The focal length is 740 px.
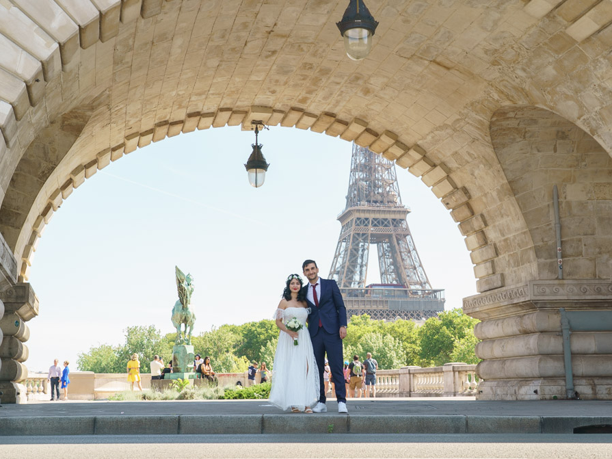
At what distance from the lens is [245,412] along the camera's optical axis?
8862 millimetres

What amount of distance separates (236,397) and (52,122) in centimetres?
1185

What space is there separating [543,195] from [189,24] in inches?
281

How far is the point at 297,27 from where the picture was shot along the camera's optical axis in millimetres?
11753

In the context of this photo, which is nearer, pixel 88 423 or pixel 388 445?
pixel 388 445

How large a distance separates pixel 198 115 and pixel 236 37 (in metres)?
3.76

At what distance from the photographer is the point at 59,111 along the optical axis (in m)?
10.2

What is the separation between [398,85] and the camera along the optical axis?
13432mm

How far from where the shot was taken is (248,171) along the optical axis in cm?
1491

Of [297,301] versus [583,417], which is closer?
[583,417]

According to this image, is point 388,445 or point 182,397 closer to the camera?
point 388,445

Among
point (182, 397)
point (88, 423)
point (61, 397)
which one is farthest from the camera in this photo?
point (61, 397)

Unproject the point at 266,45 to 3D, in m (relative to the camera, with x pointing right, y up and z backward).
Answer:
(-0.66, 3.05, -12.32)

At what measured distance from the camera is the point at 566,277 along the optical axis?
13292 millimetres

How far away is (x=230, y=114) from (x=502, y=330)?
7.07 meters

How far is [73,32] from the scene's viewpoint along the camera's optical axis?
8.07 meters

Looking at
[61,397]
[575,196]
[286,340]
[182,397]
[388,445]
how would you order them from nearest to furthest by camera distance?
1. [388,445]
2. [286,340]
3. [575,196]
4. [182,397]
5. [61,397]

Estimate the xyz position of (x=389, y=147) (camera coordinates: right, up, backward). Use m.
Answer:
(1.76, 1.73, -15.60)

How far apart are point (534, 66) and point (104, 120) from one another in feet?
23.4

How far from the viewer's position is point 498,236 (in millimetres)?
14624

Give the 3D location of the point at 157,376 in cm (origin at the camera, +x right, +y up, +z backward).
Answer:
(-565, -560, -2833)

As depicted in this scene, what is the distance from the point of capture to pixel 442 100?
13.4m

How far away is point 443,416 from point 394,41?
21.6 ft
